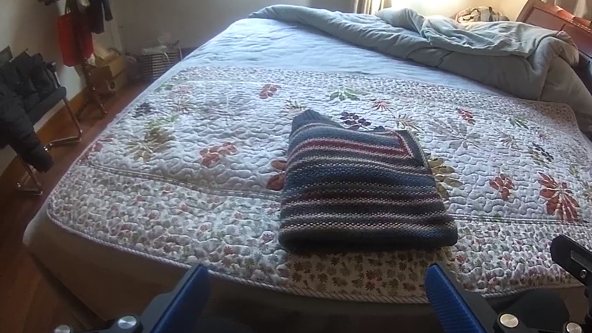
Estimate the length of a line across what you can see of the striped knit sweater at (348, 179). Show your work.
True size ≈ 24.0 cm
Edges: (283, 179), (436, 181)
Size in pixels = √((436 − 283)² + (181 − 179)²) = 153 px
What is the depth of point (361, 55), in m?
1.091
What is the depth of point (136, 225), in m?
0.362
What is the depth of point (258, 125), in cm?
58.1
